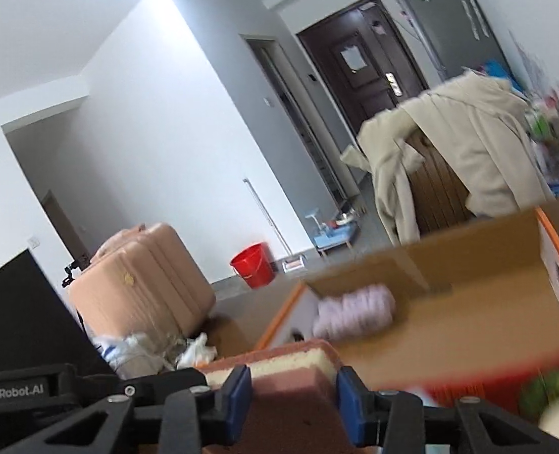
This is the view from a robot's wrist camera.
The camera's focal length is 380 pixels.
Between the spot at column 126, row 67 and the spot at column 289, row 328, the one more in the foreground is the spot at column 289, row 328.
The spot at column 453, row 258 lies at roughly 41.3 cm from the camera.
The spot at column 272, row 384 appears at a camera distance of 12.3 cm.
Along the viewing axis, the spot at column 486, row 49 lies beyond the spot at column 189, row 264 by 152.5 cm.
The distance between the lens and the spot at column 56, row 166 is 386.1 cm.
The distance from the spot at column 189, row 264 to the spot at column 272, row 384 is 65.8 cm.
